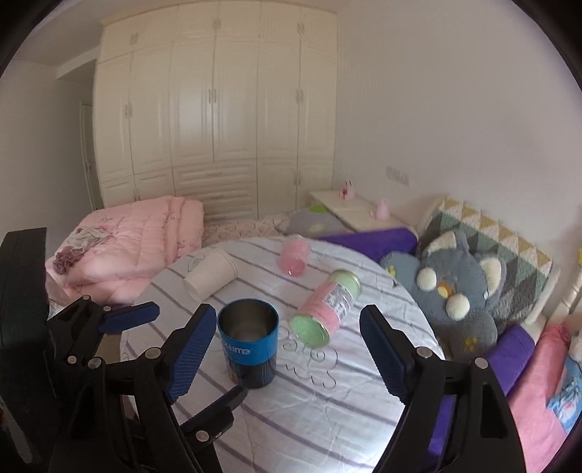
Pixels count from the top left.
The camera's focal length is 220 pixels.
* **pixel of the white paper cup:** <211, 273>
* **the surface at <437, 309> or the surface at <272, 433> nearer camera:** The surface at <272, 433>.
